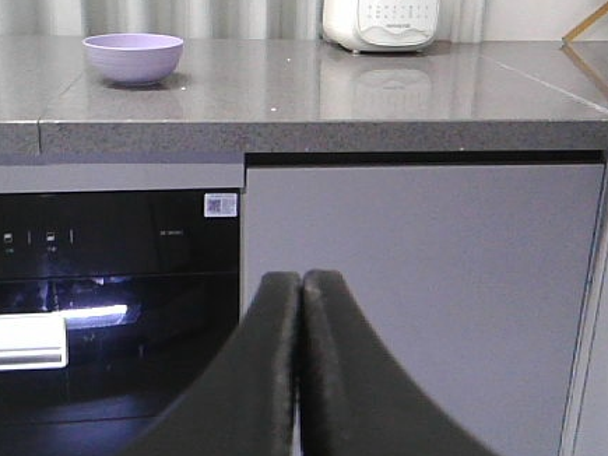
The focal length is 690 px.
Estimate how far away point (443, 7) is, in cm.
143.9
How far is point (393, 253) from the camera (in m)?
0.90
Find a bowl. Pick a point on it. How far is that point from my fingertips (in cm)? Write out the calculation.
Where the fingertips would meet: pixel (305, 322), depth ≈ 12.0 cm
Bowl: pixel (126, 58), depth ≈ 90.7 cm
Forward = object depth - fingertip depth = 90.7 - 12.0 = 78.7 cm
Right of the fingertips ≈ -23.3 cm
Down from the fingertips ≈ -14.8 cm
Total distance = √(forward² + right² + down²) = √(78.7² + (-23.3)² + (-14.8)²) = 83.4 cm
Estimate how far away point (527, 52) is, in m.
1.35
